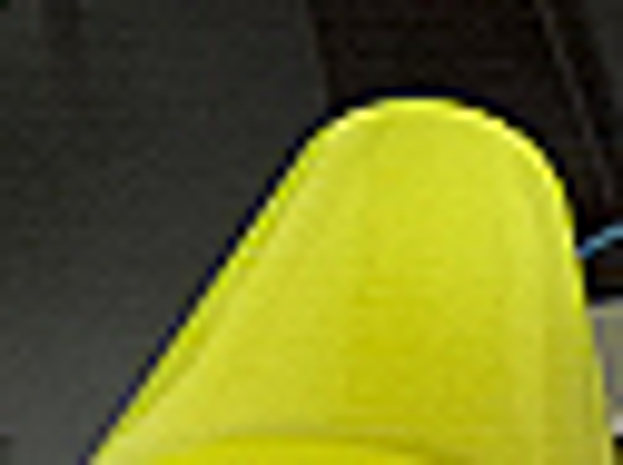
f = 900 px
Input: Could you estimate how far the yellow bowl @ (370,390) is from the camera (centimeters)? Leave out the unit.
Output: 11.4
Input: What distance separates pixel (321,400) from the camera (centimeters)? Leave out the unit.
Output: 11.3
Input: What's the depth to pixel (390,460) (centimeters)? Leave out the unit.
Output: 10.7
